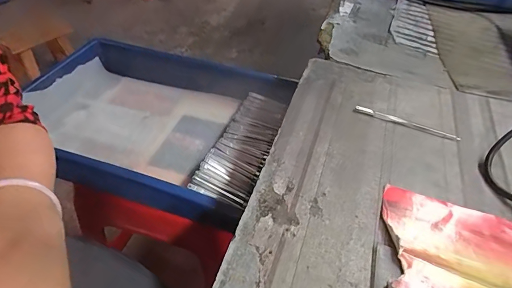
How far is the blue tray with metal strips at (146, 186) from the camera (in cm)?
54.9
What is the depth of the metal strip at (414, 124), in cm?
36.2
